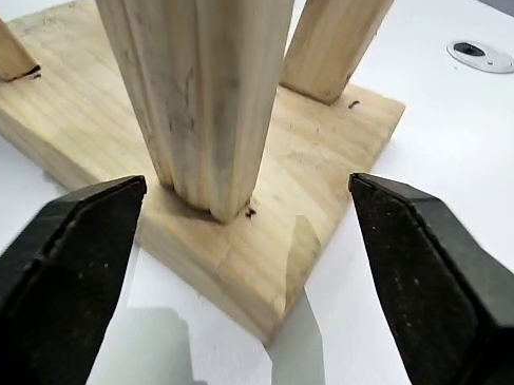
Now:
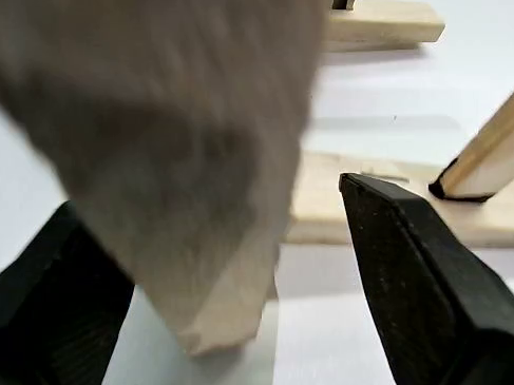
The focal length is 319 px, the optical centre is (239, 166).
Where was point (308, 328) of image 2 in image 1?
out of view
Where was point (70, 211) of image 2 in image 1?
on the gripper
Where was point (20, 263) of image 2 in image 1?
on the gripper
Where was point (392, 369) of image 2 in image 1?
on the gripper
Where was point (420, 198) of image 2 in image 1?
on the gripper
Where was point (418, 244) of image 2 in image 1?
on the gripper
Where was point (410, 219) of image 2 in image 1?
on the gripper
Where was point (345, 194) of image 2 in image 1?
on the gripper
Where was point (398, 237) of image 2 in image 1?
on the gripper
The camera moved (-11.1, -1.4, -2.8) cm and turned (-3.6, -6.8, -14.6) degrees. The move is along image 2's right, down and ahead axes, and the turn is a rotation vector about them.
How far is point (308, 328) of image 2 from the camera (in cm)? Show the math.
In image 1: out of view, so can't triangulate
Estimated depth ≈ 13.2 cm
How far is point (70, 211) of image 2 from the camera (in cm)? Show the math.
In image 1: it moves with the camera, so can't triangulate
Estimated depth ≈ 6.8 cm
